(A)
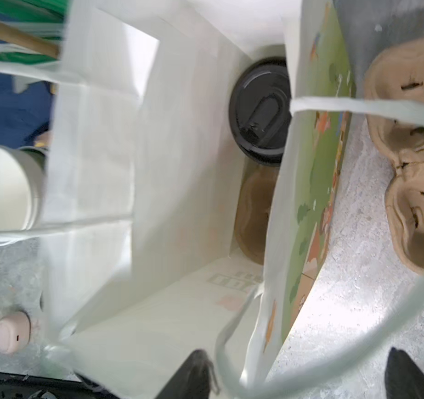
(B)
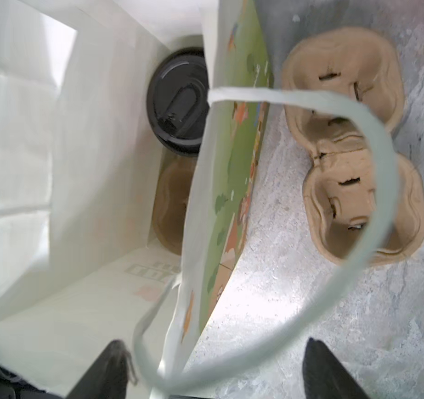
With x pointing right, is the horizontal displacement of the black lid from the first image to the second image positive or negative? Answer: Negative
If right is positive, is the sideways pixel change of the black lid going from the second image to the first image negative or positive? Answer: Positive
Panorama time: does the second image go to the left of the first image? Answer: No
